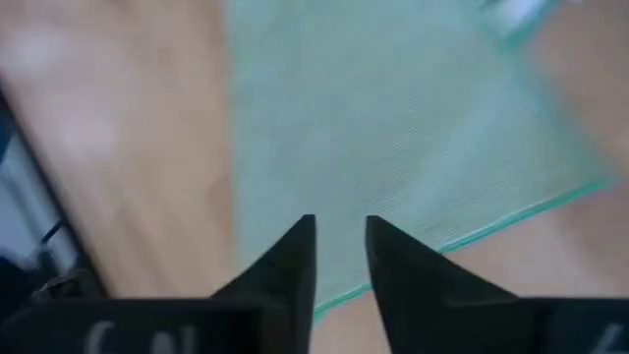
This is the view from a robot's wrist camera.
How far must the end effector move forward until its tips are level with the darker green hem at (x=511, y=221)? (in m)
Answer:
0.091m
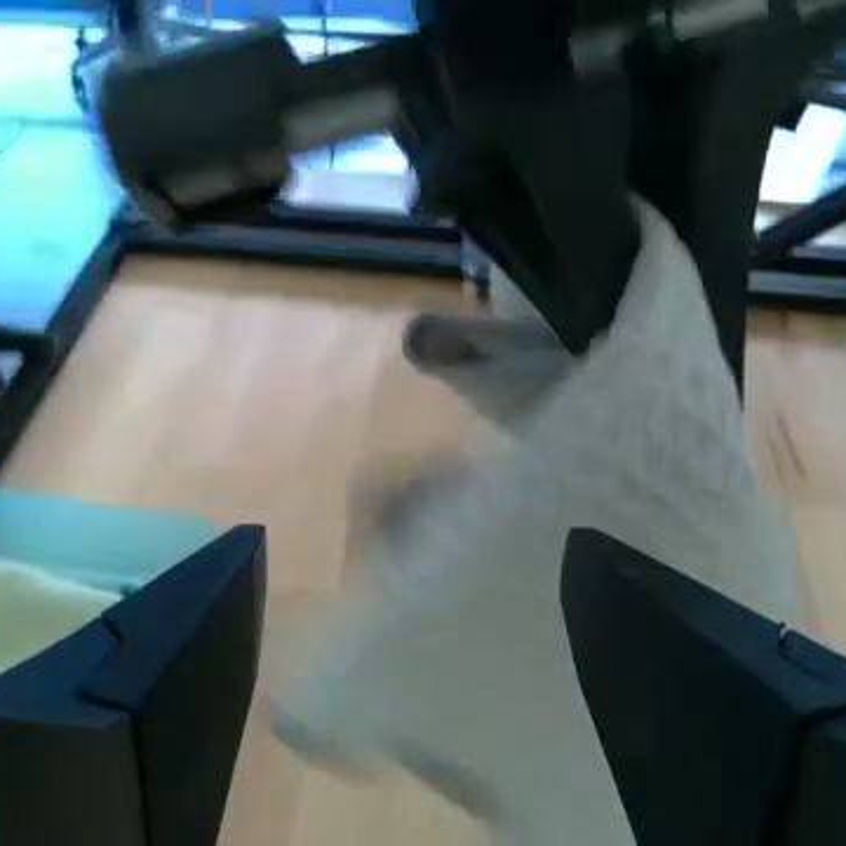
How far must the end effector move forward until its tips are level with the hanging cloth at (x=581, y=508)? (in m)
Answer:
0.032m
